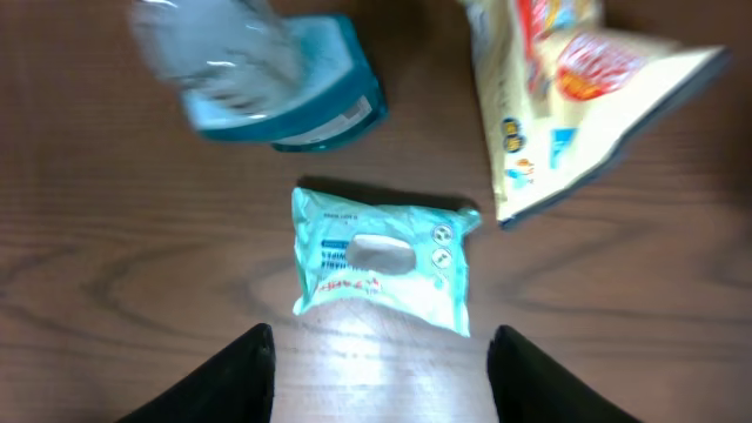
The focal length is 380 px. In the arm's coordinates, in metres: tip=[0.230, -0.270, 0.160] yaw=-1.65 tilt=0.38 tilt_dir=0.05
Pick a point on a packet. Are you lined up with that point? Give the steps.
Packet: at (380, 254)
Going straight down, the gripper lands at: (388, 248)
Error right in the picture ~ -0.005 m
Error up in the picture ~ -0.004 m
Picture right, in the arm's axes = (cos(yaw), sin(yaw)) = (cos(-1.65), sin(-1.65)) = (-0.079, -0.997)
Picture up, in the arm's axes = (-sin(yaw), cos(yaw)) = (0.997, -0.079)
Move = error right * picture right + error up * picture up = -0.005 * (-0.079, -0.997) + (-0.004) * (0.997, -0.079) = (-0.004, 0.005) m
Target = tip + move = (0.230, -0.270) + (-0.004, 0.005) = (0.226, -0.265) m
Distance to move = sqrt((-0.004)**2 + 0.005**2) = 0.006 m
Lined up (within 0.02 m)? 0.006 < 0.02, so yes
